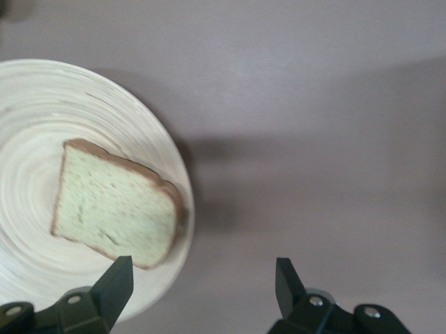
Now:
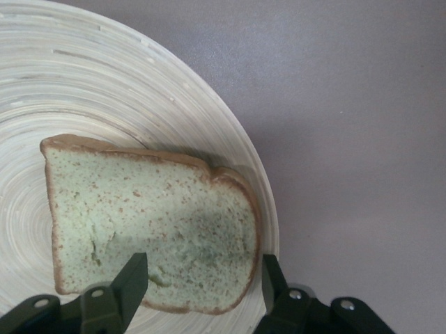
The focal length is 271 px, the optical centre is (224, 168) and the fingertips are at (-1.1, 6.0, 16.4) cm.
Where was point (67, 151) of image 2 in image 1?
[78, 150]
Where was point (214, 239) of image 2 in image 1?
[151, 222]
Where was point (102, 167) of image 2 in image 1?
[96, 165]
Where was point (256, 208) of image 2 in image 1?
[180, 210]
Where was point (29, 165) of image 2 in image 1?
[52, 151]
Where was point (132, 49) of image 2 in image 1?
[128, 104]
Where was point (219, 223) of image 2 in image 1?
[156, 213]
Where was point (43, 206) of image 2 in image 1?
[55, 178]
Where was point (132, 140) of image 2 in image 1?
[118, 151]
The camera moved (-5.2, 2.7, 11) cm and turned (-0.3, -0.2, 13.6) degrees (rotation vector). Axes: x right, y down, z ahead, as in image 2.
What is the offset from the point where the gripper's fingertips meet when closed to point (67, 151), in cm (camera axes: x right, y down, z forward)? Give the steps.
In image 1: (78, 150)
Lens distortion: small, but the parallax is too slight for a reliable depth
Depth ≈ 16.4 cm
Right of the camera = (x - centre x) · depth / focal length = (67 - 224) · 16.4 / 271 = -9.5 cm
Down from the camera = (y - centre y) · depth / focal length = (151 - 168) · 16.4 / 271 = -1.0 cm
Offset = (right, down, depth) - fingertips = (-9.5, -1.0, 16.4) - (-1.1, 6.0, 16.4) = (-8.4, -7.0, 0.0) cm
Between the fingers? no
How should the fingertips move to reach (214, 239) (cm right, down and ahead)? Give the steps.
In image 1: (151, 222)
Lens distortion: small
Without the rotation = (151, 222) rotated by (0.3, 0.2, -13.6) degrees = (167, 236)
Parallax in x = 167 - 214 = -47 px
Pixels from centre = 167 - 224 = -57 px
Depth = (focal length · move right - pixels from centre · move ahead) / parallax = (271 · (-5.2) - (-57) · 11) / (-47) = (-1409.2 - (-627)) / (-47) = -782.2 / (-47) = 16.6 cm
Right of the camera = (x - centre x) · depth / focal length = (214 - 224) · 16.6 / 271 = -0.6 cm
Down from the camera = (y - centre y) · depth / focal length = (239 - 168) · 16.6 / 271 = 4.3 cm
Offset = (right, down, depth) - fingertips = (-0.6, 4.3, 16.6) - (-1.1, 6.0, 16.4) = (0.5, -1.7, 0.2) cm
Between the fingers? maybe
